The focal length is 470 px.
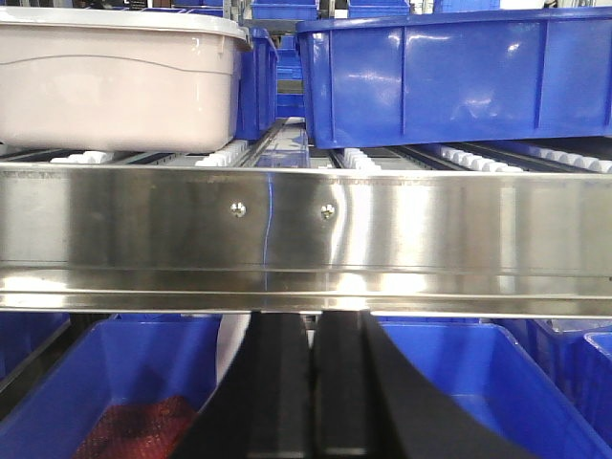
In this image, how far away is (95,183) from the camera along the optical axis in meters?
0.297

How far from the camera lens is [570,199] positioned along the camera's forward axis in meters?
0.300

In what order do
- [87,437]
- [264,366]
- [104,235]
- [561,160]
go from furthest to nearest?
1. [87,437]
2. [561,160]
3. [104,235]
4. [264,366]

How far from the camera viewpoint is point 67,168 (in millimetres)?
294

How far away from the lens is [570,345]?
80.1 centimetres

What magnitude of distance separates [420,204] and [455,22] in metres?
0.420

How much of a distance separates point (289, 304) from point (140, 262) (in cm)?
10.3

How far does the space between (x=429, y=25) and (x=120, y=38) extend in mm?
382

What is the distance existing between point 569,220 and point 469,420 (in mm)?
278

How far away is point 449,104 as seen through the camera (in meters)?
0.657

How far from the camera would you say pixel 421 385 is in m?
0.079

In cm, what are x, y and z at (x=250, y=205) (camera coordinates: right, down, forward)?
(-3.4, -0.5, 30.4)

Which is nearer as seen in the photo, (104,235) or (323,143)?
(104,235)

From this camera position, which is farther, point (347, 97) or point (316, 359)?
point (347, 97)

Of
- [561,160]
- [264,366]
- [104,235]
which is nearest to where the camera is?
[264,366]

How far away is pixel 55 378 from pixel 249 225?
1.955ft

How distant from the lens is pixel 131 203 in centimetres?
30.2

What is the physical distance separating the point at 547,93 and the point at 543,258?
42.7 cm

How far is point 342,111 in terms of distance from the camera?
2.164 ft

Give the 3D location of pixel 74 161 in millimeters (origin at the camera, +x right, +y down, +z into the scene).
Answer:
(-229, -52, 479)

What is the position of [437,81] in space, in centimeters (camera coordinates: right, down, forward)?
(18.2, -17.8, 64.7)

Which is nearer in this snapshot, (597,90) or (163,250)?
(163,250)

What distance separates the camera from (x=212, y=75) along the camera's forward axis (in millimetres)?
529
